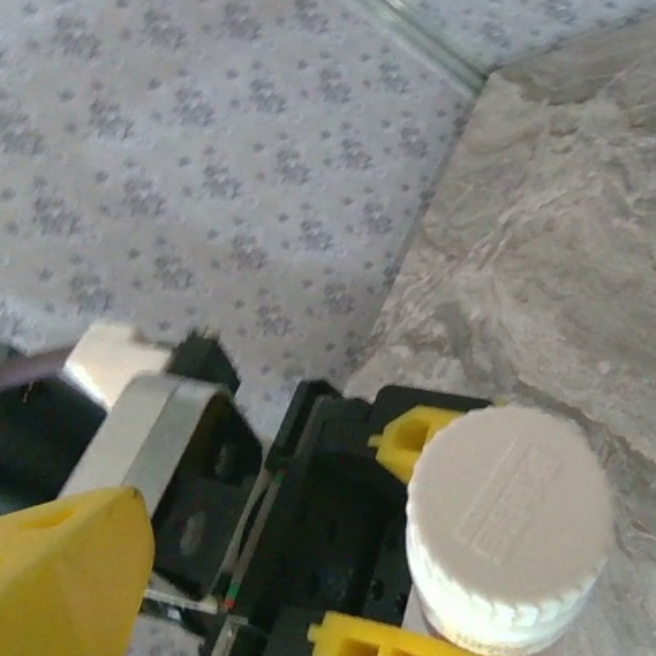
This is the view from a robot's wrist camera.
> Determine whether the gripper is lined up with the white cap near (507, 511) to a tolerance of 1.2 centimetres. (yes/no)
No
